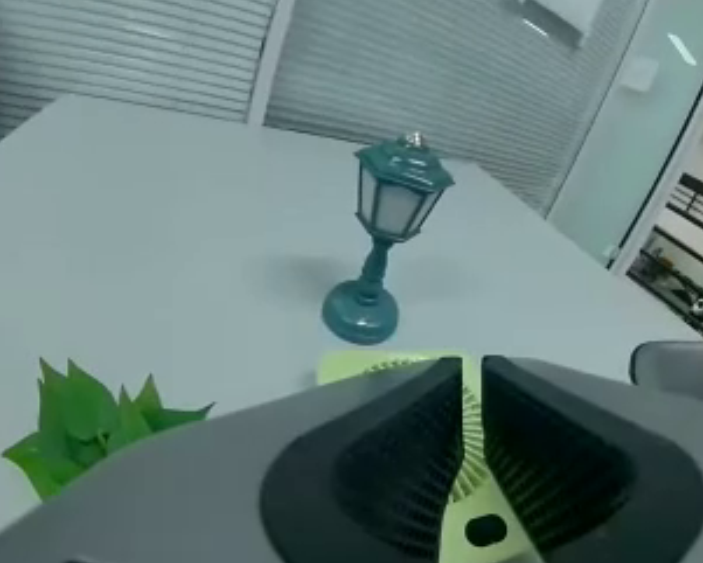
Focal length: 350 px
Prompt: Quick one: depth of the spot at 393,17, in metres? Digits only.
Response: 0.651

Prompt: Given the spot at 332,40 and the spot at 234,251, return the one farther from the camera.
Response: spot at 332,40

Prompt: How far into the scene is the spot at 332,26, counting from the camera, in metres? Digits only.
Response: 0.645

Prompt: Find the depth of the spot at 500,99. Use metres. Digits only.
Response: 0.855

